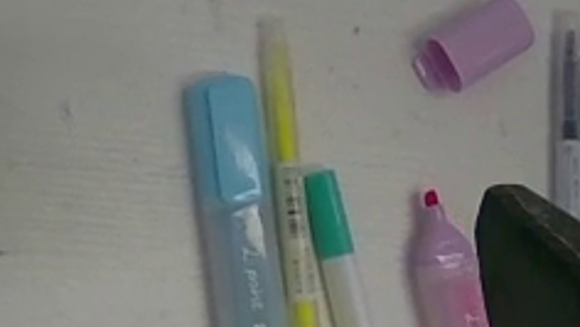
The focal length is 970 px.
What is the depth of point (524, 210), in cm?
12.9
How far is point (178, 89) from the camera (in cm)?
34.1
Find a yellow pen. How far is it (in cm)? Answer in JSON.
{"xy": [303, 288], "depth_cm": 33.0}
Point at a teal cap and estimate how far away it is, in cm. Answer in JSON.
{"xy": [325, 207], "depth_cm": 33.9}
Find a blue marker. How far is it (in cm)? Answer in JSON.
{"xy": [222, 99], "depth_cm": 33.1}
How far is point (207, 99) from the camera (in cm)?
33.0
